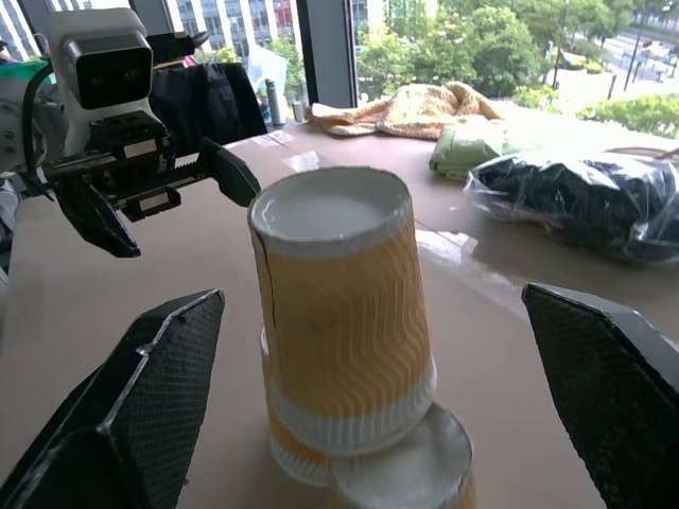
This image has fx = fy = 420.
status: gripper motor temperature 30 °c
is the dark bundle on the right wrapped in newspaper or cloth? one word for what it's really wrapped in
plastic

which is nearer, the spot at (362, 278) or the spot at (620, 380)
the spot at (620, 380)

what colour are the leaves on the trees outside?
bright green

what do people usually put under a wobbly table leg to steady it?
a folded piece of paper

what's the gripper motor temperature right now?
the gripper motor is at 30 °c.

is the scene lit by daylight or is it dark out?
daylight through the windows

